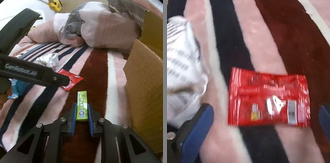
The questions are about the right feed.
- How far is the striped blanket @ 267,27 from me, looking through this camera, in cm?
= 17
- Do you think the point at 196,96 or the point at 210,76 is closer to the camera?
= point at 196,96
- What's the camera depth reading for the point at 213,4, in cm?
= 18
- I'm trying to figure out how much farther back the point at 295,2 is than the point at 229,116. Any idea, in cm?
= 7
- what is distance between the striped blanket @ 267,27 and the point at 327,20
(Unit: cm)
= 10
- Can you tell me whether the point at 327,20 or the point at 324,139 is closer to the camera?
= point at 324,139
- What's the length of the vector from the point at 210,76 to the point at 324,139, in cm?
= 13
